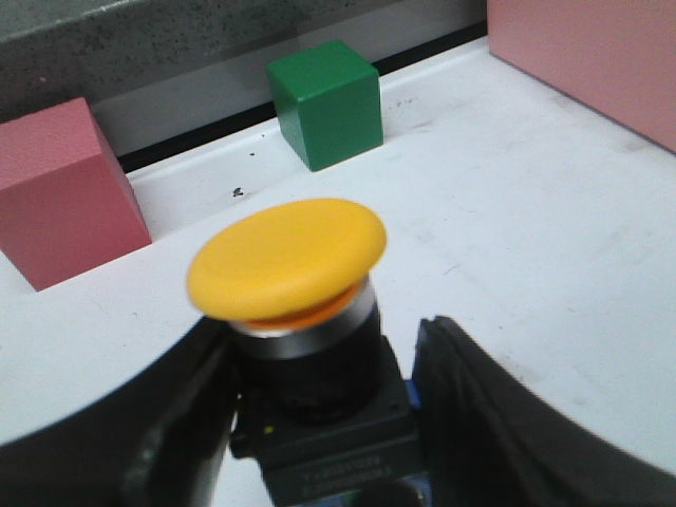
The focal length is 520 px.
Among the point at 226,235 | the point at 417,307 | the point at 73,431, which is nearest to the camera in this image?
the point at 73,431

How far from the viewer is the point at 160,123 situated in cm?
31.7

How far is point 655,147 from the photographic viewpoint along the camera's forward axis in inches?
10.75

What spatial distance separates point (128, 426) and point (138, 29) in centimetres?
25.6

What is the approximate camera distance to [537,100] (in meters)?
0.32

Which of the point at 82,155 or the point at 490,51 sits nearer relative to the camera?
the point at 82,155

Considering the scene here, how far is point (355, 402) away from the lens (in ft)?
0.35

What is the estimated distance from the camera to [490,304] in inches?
8.60

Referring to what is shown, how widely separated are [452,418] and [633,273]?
0.539 feet

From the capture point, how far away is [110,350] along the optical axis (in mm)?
227

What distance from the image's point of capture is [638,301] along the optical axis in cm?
21.0

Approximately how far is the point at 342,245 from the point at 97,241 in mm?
195

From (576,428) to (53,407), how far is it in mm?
205

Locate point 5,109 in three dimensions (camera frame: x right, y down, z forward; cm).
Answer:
(-17.2, -6.3, 27.0)

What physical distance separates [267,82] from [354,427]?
0.880 ft

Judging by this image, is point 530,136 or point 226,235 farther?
point 530,136

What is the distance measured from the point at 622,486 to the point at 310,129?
242 millimetres

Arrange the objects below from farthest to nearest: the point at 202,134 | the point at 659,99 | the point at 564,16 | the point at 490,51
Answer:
the point at 490,51
the point at 202,134
the point at 564,16
the point at 659,99

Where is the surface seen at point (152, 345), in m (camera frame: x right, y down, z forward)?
(-0.081, 0.050, 0.226)

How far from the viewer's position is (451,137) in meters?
0.31

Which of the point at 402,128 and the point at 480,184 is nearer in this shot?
the point at 480,184

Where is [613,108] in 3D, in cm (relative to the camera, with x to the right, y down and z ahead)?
(15.0, -6.7, 28.7)

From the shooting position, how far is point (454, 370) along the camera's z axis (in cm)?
9.4
